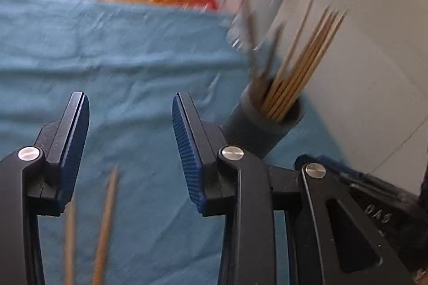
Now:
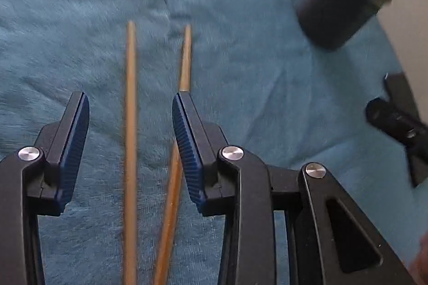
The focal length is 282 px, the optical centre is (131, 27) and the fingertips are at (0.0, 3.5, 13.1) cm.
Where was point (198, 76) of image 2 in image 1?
[120, 203]
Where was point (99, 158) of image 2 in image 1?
[50, 253]
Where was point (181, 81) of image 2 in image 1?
[105, 207]
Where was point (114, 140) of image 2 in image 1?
[59, 243]
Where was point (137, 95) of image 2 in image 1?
[76, 215]
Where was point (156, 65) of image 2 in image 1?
[90, 196]
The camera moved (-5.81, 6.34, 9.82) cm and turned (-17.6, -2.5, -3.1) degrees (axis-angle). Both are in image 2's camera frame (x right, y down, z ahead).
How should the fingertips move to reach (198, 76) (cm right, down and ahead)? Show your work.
Match in image 1: (120, 203)
Lens distortion: too large to triangulate
Depth ~ 20.6 cm
Right of the camera ~ 5.1 cm
Down from the camera ~ 3.7 cm
Offset = (right, down, depth) - fingertips = (5.1, 3.7, 20.6) - (0.0, 3.5, 13.1) = (5.1, 0.2, 7.5) cm
Between the fingers? no
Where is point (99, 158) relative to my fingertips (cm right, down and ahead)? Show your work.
Match in image 1: (50, 253)
Lens distortion: too large to triangulate
Depth ~ 15.5 cm
Right of the camera ~ -1.9 cm
Down from the camera ~ 7.9 cm
Offset = (right, down, depth) - fingertips = (-1.9, 7.9, 15.5) - (0.0, 3.5, 13.1) = (-1.9, 4.4, 2.4) cm
Between the fingers? no
